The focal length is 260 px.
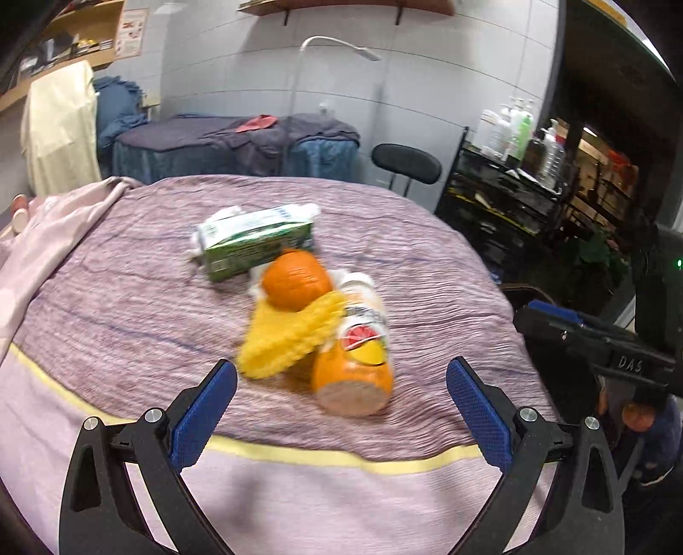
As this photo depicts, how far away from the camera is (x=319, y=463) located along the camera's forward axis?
0.428 feet

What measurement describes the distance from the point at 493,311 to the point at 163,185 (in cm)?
64.5

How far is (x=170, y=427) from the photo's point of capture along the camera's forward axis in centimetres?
6.1

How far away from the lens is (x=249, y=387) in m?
0.175

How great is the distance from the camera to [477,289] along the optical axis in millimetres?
286

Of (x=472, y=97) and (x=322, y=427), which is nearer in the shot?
(x=322, y=427)

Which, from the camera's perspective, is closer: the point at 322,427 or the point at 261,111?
the point at 322,427

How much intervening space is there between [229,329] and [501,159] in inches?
32.01

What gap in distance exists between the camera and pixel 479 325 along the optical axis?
241 millimetres

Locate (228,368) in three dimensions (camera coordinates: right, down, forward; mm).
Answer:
(-49, 35, 100)

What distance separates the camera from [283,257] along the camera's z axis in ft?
0.773

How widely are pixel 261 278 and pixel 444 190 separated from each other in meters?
0.675

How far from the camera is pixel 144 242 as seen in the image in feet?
0.952

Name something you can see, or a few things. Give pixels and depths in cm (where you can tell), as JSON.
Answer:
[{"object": "yellow ruffled wrapper", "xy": [290, 337], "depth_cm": 17.9}, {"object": "green carton", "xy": [256, 243], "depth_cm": 23.9}, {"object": "orange juice bottle", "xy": [357, 346], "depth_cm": 18.0}, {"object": "purple-striped bed cover", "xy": [128, 308], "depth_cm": 20.4}, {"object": "black stool", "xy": [406, 165], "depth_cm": 97.4}, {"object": "black wire cart", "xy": [504, 201]}]

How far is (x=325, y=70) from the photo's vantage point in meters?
1.042

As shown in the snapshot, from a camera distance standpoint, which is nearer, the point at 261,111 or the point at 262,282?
the point at 262,282

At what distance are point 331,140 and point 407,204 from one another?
0.636m

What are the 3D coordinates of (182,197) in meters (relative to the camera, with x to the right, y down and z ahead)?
(-0.288, -0.159, 0.388)
